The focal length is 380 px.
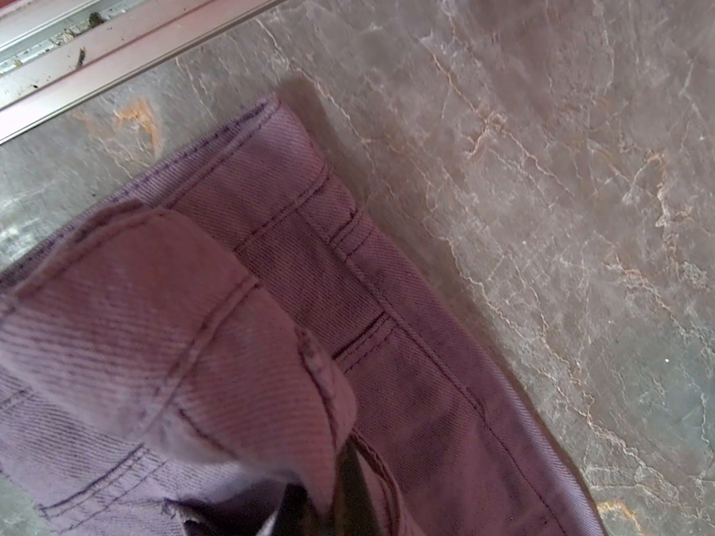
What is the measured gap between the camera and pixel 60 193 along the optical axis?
0.132 m

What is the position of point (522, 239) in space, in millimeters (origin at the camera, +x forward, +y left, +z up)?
(189, -77, 13)

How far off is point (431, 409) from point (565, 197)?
0.114 meters

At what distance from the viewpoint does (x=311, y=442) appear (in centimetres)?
8.1

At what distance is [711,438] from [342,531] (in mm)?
293

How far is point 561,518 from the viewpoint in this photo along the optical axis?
0.772ft

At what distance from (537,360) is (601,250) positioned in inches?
2.39

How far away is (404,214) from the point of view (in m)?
0.170

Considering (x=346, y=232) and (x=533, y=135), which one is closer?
(x=346, y=232)

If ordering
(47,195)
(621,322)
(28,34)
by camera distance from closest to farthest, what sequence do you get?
1. (47,195)
2. (28,34)
3. (621,322)

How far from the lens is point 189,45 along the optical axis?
0.440 ft

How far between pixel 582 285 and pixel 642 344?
55mm

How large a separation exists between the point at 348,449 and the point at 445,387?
0.346 feet

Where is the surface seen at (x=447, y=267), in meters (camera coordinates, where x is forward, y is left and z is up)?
(0.182, -0.041, 0.001)

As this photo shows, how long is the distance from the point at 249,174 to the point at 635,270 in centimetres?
20.0

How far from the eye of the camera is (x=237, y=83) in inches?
5.47

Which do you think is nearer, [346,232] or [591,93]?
[346,232]

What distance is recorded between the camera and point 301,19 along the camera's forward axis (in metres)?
0.139

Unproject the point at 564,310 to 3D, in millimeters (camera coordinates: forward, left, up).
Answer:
(206, -104, -20)

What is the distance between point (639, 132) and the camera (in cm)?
19.1

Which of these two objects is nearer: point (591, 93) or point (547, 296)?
point (591, 93)

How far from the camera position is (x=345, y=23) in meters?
0.144

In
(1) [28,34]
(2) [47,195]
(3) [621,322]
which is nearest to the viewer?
(2) [47,195]
